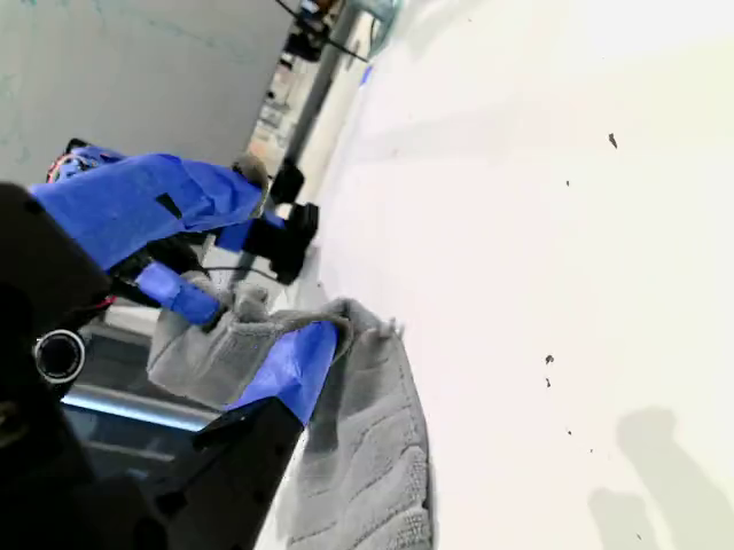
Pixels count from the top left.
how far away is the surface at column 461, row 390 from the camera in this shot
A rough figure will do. About 25 centimetres from the camera.
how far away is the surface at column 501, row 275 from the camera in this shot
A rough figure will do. About 25 centimetres from the camera.
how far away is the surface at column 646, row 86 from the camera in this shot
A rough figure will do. About 21 centimetres from the camera.
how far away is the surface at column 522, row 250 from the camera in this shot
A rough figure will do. About 24 centimetres from the camera.
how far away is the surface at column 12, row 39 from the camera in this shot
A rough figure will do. About 63 centimetres from the camera.
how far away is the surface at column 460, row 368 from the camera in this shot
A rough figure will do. About 25 centimetres from the camera.
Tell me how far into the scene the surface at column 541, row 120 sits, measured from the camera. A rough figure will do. Maybe 27 centimetres.
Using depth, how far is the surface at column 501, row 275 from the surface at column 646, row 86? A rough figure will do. roughly 10 centimetres
